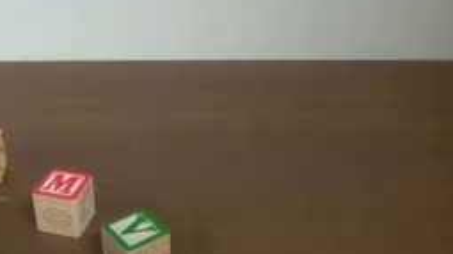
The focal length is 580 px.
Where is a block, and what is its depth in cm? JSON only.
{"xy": [61, 194], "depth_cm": 36.7}
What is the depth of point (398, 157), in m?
0.459
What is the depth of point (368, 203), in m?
0.408
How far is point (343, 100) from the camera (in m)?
0.547
